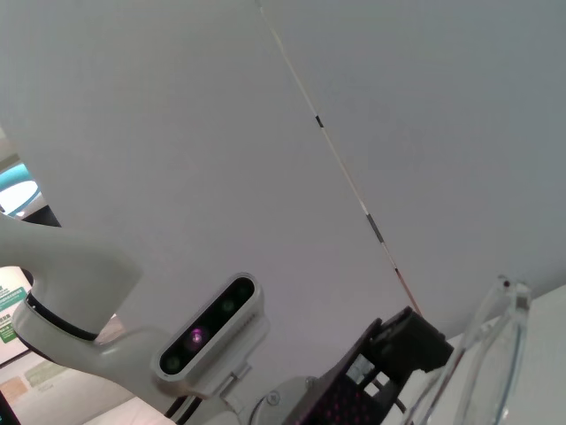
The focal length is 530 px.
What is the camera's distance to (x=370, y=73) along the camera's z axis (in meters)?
0.679

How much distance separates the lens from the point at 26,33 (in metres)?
0.657

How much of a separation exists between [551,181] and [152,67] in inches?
21.18

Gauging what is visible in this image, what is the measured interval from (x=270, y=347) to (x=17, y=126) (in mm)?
445

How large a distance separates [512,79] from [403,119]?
14.4 centimetres

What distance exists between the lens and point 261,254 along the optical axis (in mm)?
736

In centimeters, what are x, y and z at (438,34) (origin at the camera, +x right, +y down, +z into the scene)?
(18.5, -22.3, 67.1)

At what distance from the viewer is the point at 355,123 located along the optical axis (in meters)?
0.694

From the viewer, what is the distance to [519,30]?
67.2 centimetres

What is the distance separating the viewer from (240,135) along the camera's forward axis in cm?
69.5

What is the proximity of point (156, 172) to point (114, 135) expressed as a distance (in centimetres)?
7.0

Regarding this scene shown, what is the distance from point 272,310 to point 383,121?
0.300 m

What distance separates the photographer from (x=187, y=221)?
2.380 feet

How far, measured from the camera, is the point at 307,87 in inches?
26.75

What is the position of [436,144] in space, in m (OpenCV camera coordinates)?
(0.193, -0.091, 0.702)

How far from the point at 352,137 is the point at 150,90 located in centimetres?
26.3

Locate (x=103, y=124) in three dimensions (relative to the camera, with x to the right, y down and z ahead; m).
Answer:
(-0.237, -0.114, 0.687)

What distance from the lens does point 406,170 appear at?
2.330 ft
